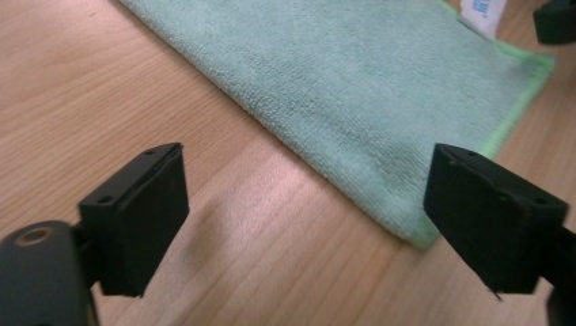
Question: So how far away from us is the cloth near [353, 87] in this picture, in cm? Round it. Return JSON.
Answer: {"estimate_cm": 13}

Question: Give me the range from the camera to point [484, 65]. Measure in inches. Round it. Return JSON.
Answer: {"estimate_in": 6}

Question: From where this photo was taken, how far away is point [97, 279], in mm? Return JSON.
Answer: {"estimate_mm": 66}

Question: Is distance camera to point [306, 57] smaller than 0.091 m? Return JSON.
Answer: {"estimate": false}

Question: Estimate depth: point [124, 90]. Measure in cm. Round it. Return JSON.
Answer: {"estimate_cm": 14}

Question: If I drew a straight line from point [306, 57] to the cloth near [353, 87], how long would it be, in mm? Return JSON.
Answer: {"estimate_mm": 29}

